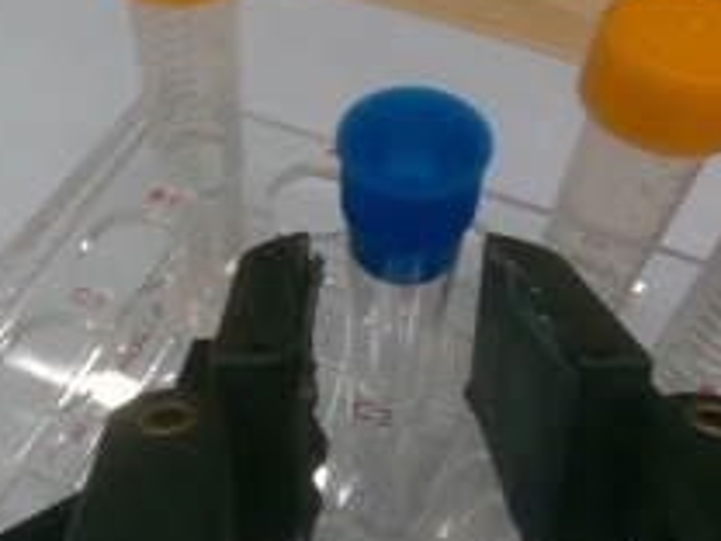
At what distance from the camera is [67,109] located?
246 mm

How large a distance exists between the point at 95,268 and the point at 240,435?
6.0 cm

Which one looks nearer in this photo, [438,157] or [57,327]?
[438,157]

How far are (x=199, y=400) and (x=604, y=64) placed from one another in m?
0.06

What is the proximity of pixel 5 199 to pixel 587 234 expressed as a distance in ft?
0.59

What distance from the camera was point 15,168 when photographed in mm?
228

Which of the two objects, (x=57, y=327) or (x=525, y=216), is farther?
(x=525, y=216)

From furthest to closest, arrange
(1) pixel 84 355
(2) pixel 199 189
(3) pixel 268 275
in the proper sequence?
1. (2) pixel 199 189
2. (1) pixel 84 355
3. (3) pixel 268 275

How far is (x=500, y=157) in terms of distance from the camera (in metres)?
0.25

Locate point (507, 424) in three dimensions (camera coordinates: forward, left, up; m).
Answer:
(0.091, -0.017, -0.018)

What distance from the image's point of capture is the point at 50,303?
0.381 ft

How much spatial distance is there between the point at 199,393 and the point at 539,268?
0.156 ft

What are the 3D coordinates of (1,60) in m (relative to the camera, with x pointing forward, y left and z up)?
(0.258, 0.127, 0.074)

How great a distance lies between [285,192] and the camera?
0.14 metres

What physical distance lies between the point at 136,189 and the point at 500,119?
0.521 ft

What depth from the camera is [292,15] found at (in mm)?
286

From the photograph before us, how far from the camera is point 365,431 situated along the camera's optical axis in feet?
0.32

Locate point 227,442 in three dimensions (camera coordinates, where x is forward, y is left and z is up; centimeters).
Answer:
(6.6, 1.2, -1.5)

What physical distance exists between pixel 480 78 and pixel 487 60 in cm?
1.1

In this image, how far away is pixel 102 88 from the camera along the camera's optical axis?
0.25 meters

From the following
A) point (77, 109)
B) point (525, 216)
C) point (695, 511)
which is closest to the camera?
point (695, 511)

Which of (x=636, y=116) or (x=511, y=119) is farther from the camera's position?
(x=511, y=119)

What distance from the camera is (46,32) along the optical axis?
26.9 cm
